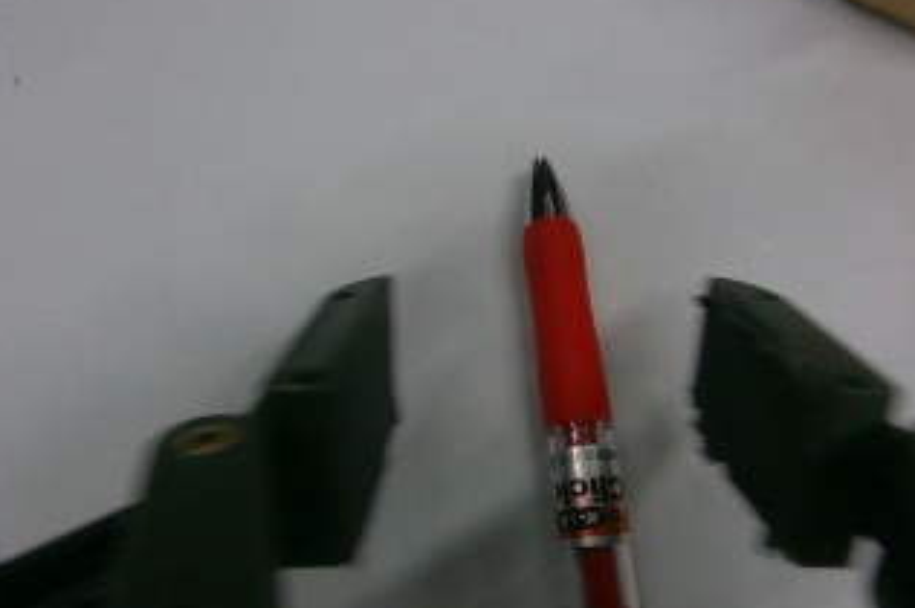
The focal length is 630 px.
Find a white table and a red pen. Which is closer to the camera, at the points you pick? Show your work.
White table: pixel (94, 131), depth ≈ 14.1 cm
Red pen: pixel (566, 343), depth ≈ 11.0 cm
Depths: 11.0 < 14.1
Closer to the camera: red pen
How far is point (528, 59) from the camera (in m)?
0.147
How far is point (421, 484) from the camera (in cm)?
11.2
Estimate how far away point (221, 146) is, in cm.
13.9
